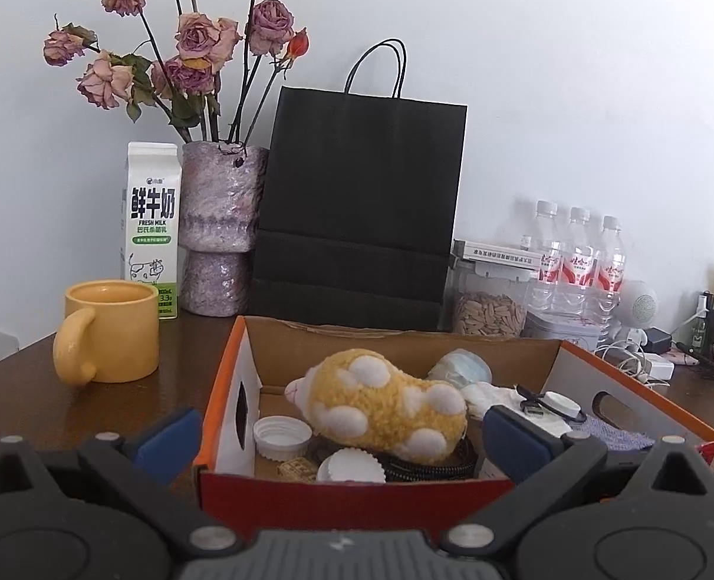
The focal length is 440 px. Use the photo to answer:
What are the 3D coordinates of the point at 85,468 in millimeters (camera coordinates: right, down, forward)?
(-57, 38, 75)

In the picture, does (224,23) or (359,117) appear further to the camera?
(359,117)

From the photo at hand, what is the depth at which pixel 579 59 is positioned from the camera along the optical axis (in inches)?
23.93

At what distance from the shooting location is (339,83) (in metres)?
0.629

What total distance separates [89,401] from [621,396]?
0.456 meters

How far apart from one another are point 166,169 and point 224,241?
12.4cm

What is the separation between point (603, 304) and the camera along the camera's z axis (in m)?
0.636

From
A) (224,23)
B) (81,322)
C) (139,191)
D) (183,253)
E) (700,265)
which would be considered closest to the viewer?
(81,322)

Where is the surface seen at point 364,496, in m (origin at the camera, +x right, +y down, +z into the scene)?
(0.004, 0.082, 0.163)

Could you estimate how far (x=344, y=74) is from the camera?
0.626 m

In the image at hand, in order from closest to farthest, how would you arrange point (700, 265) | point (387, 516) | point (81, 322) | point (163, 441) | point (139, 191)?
point (163, 441)
point (387, 516)
point (81, 322)
point (139, 191)
point (700, 265)

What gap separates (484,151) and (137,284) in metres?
0.528

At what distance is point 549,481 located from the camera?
73 millimetres

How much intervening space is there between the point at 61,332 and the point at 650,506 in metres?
0.369

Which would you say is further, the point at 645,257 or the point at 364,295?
the point at 645,257

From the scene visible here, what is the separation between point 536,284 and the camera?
0.626 m

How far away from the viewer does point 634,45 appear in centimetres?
59.5

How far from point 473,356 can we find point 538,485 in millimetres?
317

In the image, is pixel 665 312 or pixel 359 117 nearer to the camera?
pixel 359 117

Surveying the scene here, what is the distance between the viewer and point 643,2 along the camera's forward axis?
57.4cm

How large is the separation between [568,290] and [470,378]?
372mm

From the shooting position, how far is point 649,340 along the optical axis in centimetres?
64.4

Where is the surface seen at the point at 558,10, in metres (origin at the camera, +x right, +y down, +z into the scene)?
(0.350, -0.483, 0.591)
